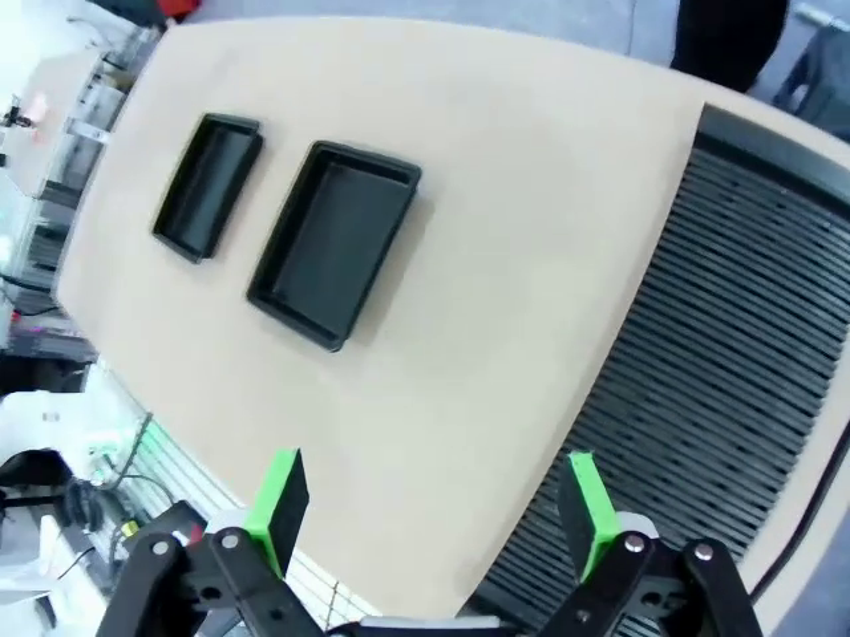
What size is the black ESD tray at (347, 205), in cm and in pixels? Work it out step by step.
True size ≈ 19.0 cm
Opposite edges: (290, 327), (370, 152)
Apparent size = √((370 - 290)² + (327 - 152)²) = 192 px
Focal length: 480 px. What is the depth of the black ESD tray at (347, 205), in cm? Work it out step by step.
Depth = focal length · true size / apparent size = 480 · 19.0 / 192 = 47.5 cm
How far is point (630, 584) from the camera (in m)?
0.080
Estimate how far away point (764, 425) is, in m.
0.288
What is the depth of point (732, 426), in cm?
29.9
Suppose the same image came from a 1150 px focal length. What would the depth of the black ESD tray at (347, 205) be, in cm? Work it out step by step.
Depth = focal length · true size / apparent size = 1150 · 19.0 / 192 = 113.8 cm
